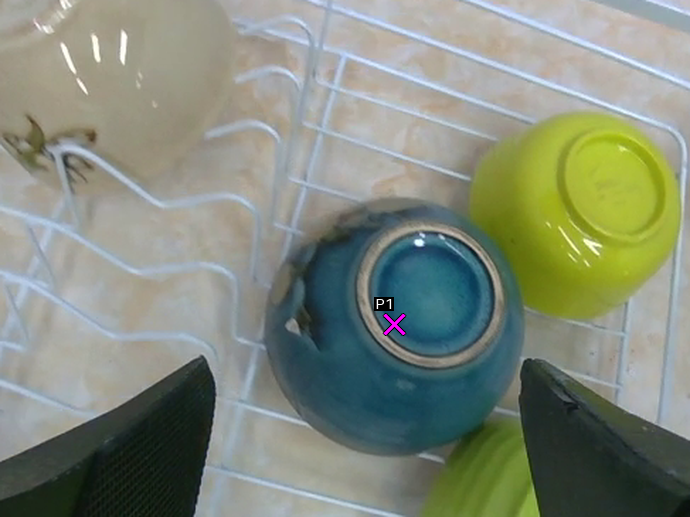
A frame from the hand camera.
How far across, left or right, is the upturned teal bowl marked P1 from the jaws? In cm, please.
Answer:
right by 1.0 centimetres
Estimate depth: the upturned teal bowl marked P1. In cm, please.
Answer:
23.6 centimetres
